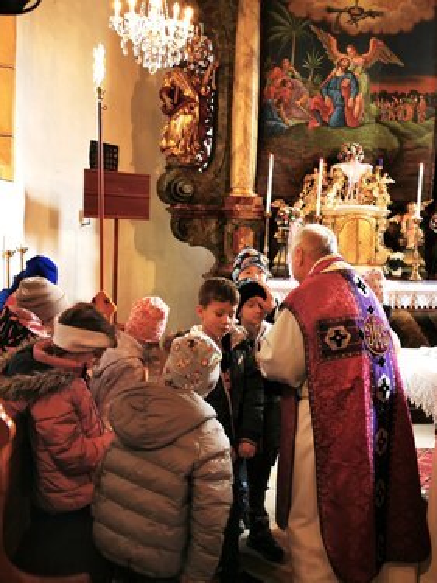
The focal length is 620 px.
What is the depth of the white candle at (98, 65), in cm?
325.2
